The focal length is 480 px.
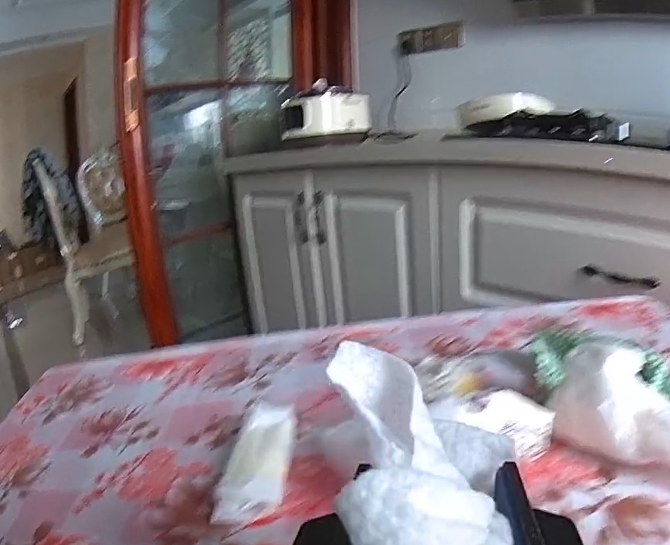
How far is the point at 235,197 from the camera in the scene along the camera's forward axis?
4.866 feet

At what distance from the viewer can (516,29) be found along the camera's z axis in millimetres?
1239

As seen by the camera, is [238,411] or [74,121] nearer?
[238,411]

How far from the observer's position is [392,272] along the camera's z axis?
105.6cm

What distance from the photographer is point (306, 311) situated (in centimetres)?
134.2

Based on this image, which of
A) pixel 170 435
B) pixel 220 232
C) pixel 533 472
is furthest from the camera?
pixel 220 232

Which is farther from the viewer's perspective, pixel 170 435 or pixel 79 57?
pixel 79 57

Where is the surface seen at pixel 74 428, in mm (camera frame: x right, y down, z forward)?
(-259, 132, 396)

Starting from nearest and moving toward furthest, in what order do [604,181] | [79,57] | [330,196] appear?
[604,181] < [330,196] < [79,57]

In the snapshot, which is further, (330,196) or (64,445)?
(330,196)

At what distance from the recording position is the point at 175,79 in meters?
1.453

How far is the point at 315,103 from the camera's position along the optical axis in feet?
4.654

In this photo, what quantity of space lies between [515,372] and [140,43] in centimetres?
143.4

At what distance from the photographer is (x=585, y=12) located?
999 millimetres

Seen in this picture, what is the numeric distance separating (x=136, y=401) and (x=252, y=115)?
56.72 inches

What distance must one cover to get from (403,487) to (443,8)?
1645 mm

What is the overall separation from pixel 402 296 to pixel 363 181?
0.270 metres

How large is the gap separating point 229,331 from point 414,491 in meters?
1.722

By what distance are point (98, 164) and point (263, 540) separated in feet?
12.269

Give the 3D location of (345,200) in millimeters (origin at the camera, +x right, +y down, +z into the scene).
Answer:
(22, -166, 1111)

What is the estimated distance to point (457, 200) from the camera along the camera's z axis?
879 millimetres

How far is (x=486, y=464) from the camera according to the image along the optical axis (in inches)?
4.00

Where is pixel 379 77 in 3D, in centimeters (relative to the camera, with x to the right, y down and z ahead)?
(13.1, -72.3, 166.9)
